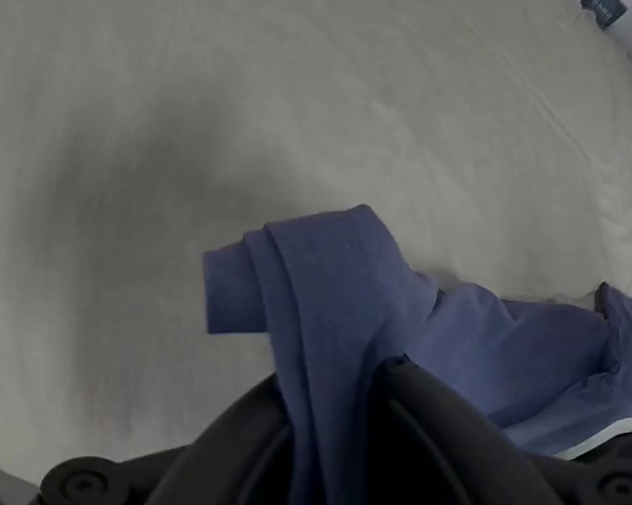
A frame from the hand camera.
Where along the depth axis is the spot at pixel <564, 15>, counting from the camera?
1) 60.5 centimetres 2) 28.1 centimetres
Answer: 1
So how far away from us is the spot at pixel <614, 100> in this picture?
1) 57.3 centimetres 2) 98.7 centimetres
Answer: 1
Depth of the spot at pixel <59, 365> from the viewer?
1) 9.5 centimetres 2) 18.2 centimetres 3) 5.0 centimetres
Answer: 2
Estimate the camera's range to the spot at pixel <601, 74>.
1) 187.5 centimetres 2) 58.7 centimetres 3) 32.8 centimetres 4) 104.9 centimetres
Answer: 2
Figure out whether the spot at pixel <177, 37> or the spot at pixel <109, 448> is nearer the camera.
1) the spot at pixel <109, 448> 2) the spot at pixel <177, 37>
Answer: 1
From this vantage point, how far off is the spot at pixel <80, 76>?
1) 7.0 centimetres 2) 12.0 centimetres 3) 4.0 centimetres 4) 20.6 centimetres
Answer: 4
I need the actual distance from the spot at pixel <109, 448> to the spot at pixel <177, 37>, not the on-screen one.
1) 6.1 centimetres 2) 17.1 centimetres 3) 28.7 centimetres 4) 10.2 centimetres
Answer: 3
